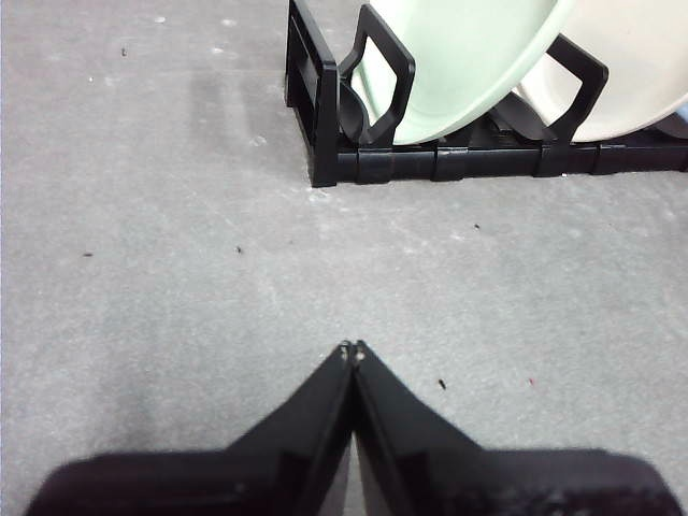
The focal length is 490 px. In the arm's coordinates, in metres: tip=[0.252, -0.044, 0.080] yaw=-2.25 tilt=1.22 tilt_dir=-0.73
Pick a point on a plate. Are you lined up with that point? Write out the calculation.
Plate: at (471, 47)
Spot straight below the gripper: (326, 483)
Gap right in the image ≈ 0.075 m
Gap up in the image ≈ 0.237 m
Image right, in the arm's axes = (cos(yaw), sin(yaw)) = (cos(-2.25), sin(-2.25)) = (-0.628, -0.778)
Image up, in the arm's axes = (-sin(yaw), cos(yaw)) = (0.778, -0.628)
Move = gap right × image right + gap up × image up = 0.075 × (-0.628, -0.778) + 0.237 × (0.778, -0.628) = (0.137, -0.207) m
Goal = tip + move = (0.252, -0.044) + (0.137, -0.207) = (0.389, -0.251) m
Length of the move = √(0.137² + (-0.207)²) = 0.248 m
Lined up (within 0.02 m)? 0.248 ≥ 0.02, so no
